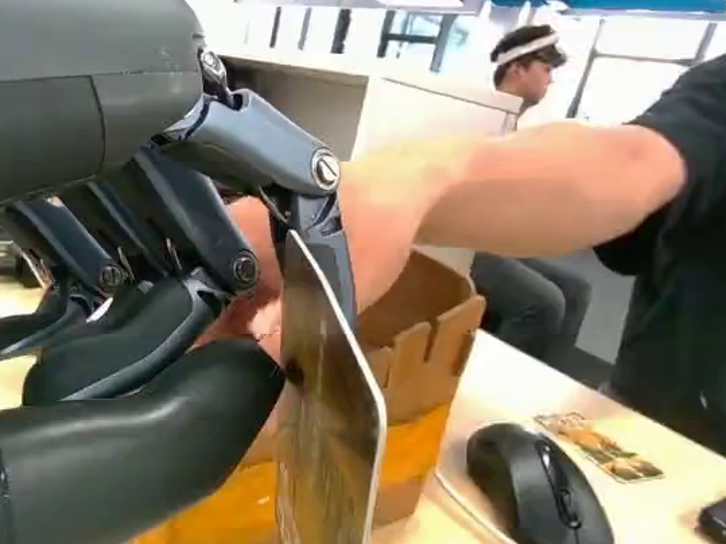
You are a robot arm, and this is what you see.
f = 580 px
How far apart are the point at (406, 392) and the point at (396, 396) in real space, point to point? In centimetres, please. approx. 0.6 cm
Work out how far the point at (396, 396) is from the camera's viewpoint. In centimetres, please. approx. 25.7 cm
Between the point at (503, 123) and the point at (406, 392), which is further from where the shot was taken? the point at (503, 123)
Could you estimate how far the point at (263, 506) is from the camera? In centimetres, please. approx. 23.5 cm
